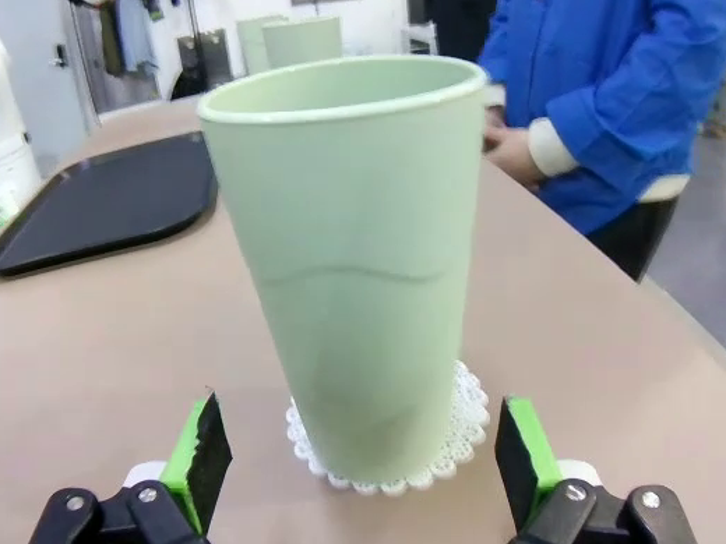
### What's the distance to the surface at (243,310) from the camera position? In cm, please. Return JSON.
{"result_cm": 32.3}

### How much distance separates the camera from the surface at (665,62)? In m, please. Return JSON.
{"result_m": 0.445}

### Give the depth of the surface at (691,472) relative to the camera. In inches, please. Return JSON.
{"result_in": 7.0}

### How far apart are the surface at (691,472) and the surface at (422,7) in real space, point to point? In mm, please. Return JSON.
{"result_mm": 4474}

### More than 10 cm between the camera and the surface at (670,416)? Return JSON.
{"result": true}

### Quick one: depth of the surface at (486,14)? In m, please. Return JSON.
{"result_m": 1.991}

